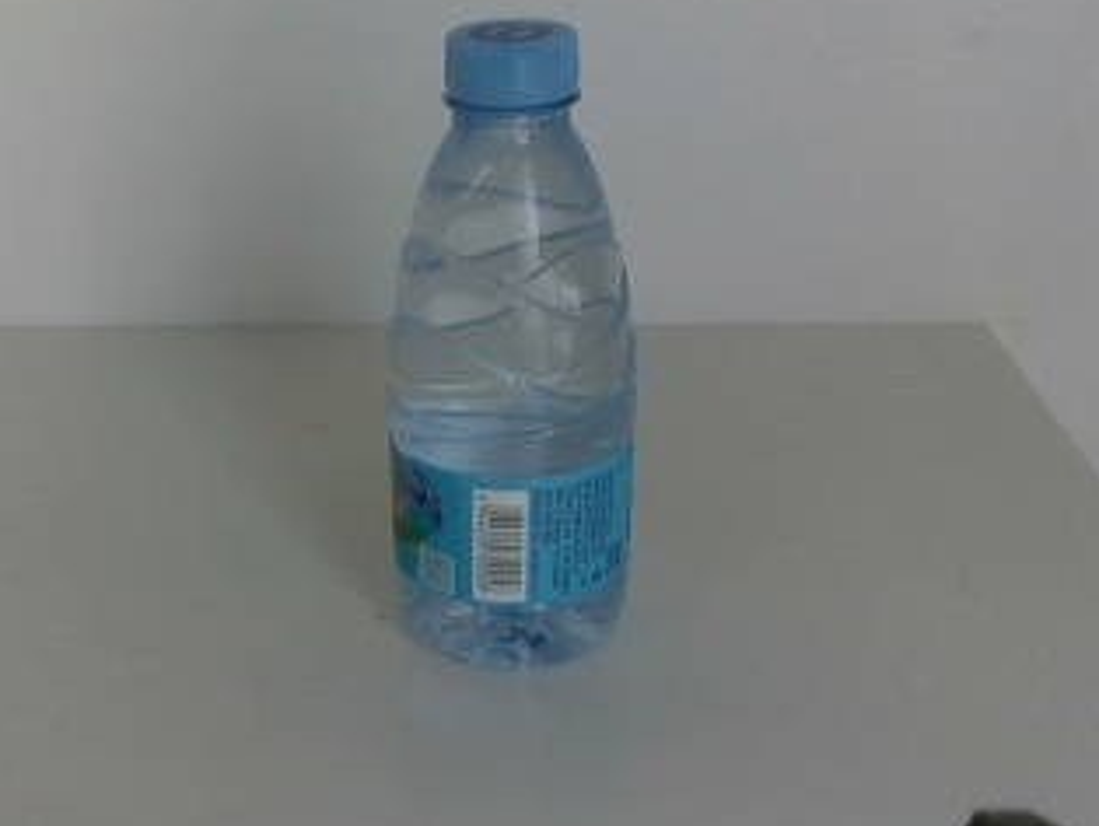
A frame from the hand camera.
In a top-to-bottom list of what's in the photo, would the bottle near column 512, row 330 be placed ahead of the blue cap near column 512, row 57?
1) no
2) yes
1

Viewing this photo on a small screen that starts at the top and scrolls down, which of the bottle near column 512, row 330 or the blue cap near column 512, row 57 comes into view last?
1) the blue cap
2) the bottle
2

